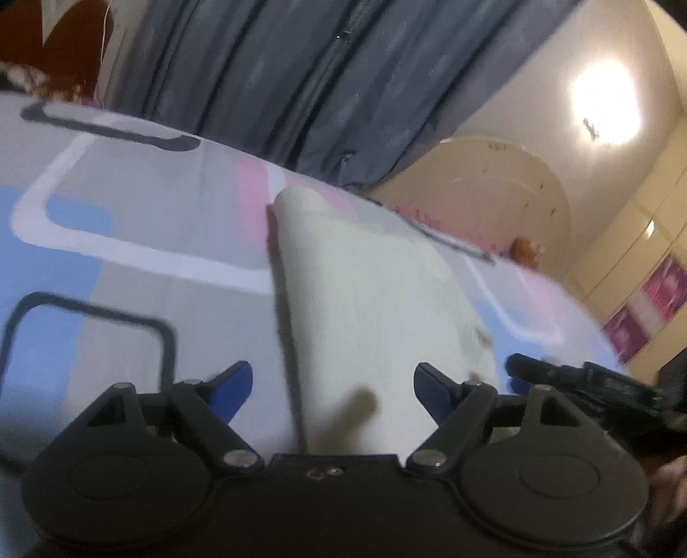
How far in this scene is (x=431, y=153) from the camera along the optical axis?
1262 millimetres

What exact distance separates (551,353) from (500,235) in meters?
1.508

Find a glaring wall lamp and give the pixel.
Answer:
(605, 107)

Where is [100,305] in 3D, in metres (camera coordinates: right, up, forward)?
(-0.136, -0.004, 0.145)

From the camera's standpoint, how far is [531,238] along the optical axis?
1754 mm

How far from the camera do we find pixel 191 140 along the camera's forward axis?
1.009ft

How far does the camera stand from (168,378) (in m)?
0.144

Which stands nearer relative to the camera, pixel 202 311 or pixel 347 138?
pixel 202 311

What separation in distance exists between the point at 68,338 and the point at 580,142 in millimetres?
2176

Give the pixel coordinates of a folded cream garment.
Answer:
(369,309)

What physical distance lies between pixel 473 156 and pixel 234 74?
3.589 feet

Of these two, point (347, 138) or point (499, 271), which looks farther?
point (347, 138)

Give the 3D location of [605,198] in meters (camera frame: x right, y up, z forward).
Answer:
(1.956, 0.732, 1.659)

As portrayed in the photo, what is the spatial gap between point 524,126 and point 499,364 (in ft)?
4.890

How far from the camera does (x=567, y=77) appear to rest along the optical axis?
1.026m

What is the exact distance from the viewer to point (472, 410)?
0.080 m

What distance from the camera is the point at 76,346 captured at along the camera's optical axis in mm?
123

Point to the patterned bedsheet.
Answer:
(129, 223)

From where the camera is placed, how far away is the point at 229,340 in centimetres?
18.0

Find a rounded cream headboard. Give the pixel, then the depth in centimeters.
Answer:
[485, 184], 143.9 centimeters

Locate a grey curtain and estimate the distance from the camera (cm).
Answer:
(326,77), 94.2 cm
